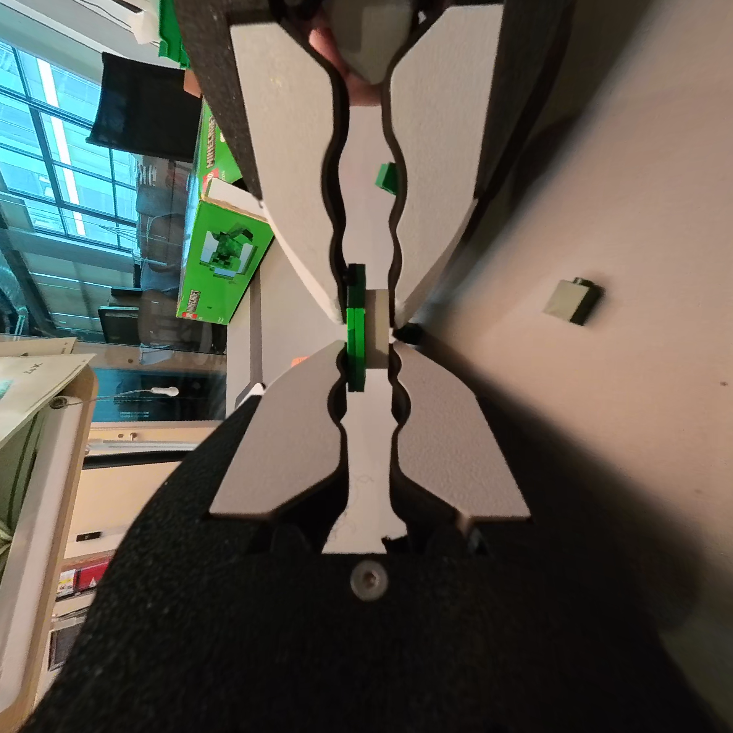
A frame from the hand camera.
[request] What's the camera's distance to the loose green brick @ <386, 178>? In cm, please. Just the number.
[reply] 14.5
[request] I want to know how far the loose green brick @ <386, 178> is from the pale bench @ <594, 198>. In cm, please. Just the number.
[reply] 9.0
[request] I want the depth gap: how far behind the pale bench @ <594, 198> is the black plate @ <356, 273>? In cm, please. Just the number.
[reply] 2.7
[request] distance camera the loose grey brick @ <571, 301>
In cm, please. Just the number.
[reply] 8.2
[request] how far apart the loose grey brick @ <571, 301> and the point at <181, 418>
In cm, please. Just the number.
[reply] 403.6
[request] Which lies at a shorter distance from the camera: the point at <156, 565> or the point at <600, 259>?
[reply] point at <156, 565>
